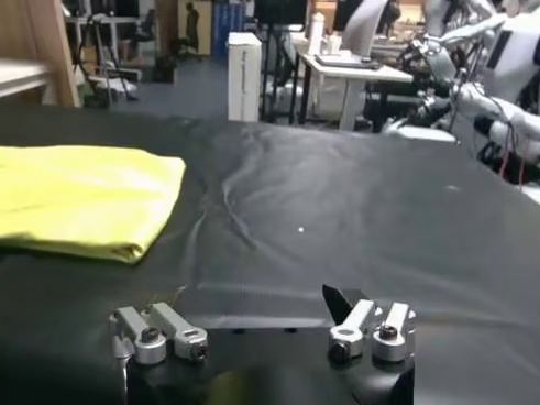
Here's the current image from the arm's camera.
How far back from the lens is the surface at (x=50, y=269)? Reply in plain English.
The depth of the surface at (x=50, y=269) is 293 mm.
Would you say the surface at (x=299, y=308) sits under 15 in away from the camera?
Yes
